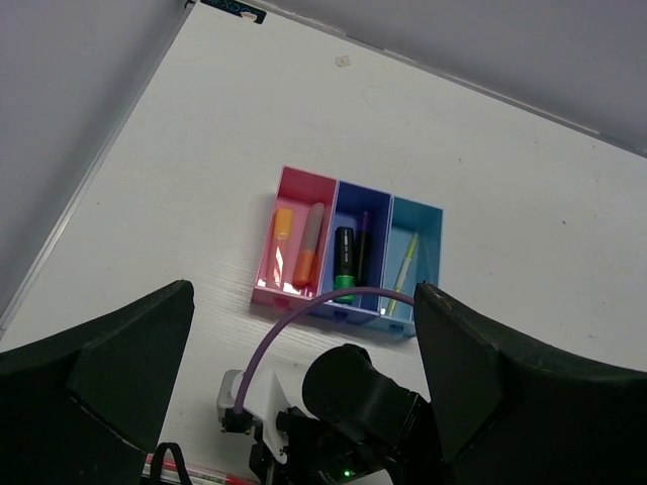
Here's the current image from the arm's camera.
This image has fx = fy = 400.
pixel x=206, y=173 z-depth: 56.1 cm
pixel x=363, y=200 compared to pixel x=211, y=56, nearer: pixel x=363, y=200
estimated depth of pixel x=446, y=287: 57.5 cm
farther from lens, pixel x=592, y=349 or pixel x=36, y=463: pixel x=592, y=349
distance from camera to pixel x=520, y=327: 57.8 cm
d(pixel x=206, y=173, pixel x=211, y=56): 21.9 cm
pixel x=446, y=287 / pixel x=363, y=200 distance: 17.7 cm
